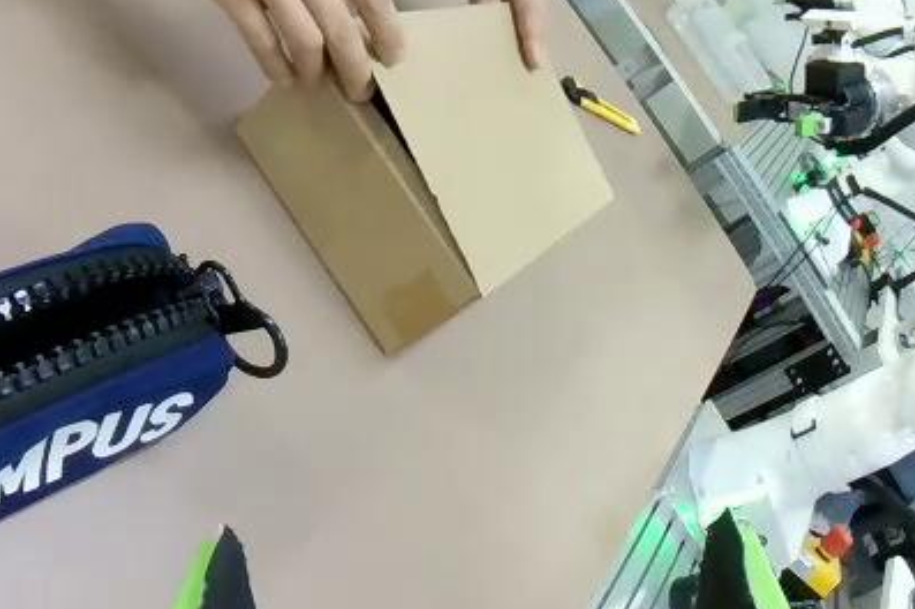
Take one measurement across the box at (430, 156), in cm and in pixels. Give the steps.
Actual size ~ 14.3 cm
Opposite edges: (379, 77), (508, 277)
Size in pixels = sqrt((508 - 379)**2 + (277 - 77)**2) = 238 px
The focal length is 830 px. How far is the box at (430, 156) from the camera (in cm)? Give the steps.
Depth = focal length * actual size / size in pixels = 830 * 14.3 / 238 = 49.9 cm
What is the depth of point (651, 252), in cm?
87.3
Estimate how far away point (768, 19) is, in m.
2.987
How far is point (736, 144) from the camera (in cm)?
185.6
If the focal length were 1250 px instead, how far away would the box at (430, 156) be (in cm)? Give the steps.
Depth = focal length * actual size / size in pixels = 1250 * 14.3 / 238 = 75.1 cm
